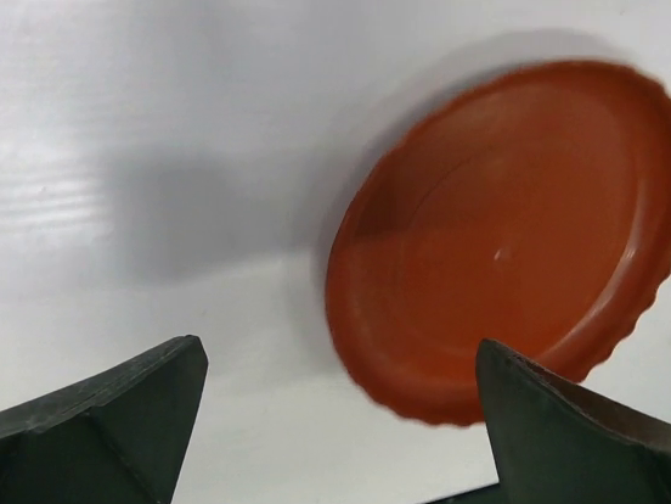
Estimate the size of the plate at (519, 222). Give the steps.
Real size ≈ 17.3 cm
Edges: (364, 388), (663, 89)
Apparent size = √((663 - 364)² + (388 - 89)²) = 423 px
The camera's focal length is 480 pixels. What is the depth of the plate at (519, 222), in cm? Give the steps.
Depth = focal length × real size / apparent size = 480 × 17.3 / 423 = 19.6 cm
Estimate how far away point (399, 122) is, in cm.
17.4
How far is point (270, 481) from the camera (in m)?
0.25
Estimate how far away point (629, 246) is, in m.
0.24
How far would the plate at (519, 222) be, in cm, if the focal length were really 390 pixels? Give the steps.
Depth = focal length × real size / apparent size = 390 × 17.3 / 423 = 16.0 cm
